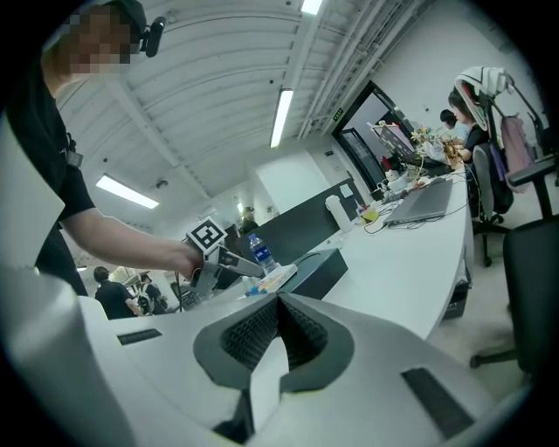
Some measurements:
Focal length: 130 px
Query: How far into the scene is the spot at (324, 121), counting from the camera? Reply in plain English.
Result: 2.83 m or so.
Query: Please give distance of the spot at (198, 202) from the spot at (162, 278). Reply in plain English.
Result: Just about 2.48 m.
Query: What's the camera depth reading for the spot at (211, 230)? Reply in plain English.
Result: 0.27 m or so.
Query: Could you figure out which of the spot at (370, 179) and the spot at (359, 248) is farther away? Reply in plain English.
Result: The spot at (370, 179), by depth.
